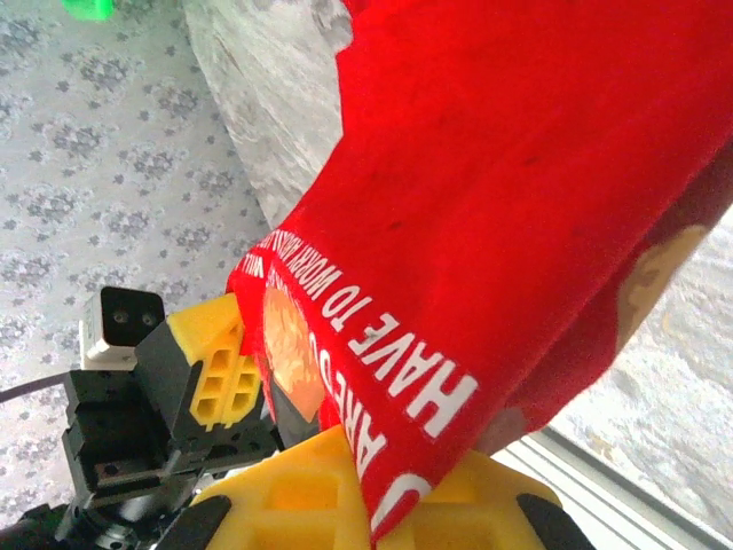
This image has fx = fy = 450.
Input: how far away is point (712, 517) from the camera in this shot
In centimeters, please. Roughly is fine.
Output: 23 centimeters
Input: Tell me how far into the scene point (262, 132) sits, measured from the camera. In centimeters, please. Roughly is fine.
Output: 47 centimeters
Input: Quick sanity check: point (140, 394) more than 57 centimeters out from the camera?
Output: no
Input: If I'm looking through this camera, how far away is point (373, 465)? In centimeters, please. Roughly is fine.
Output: 6 centimeters
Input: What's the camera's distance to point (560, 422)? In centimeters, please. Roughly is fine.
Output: 30 centimeters
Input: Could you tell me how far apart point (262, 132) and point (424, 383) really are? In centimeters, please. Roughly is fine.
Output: 45 centimeters
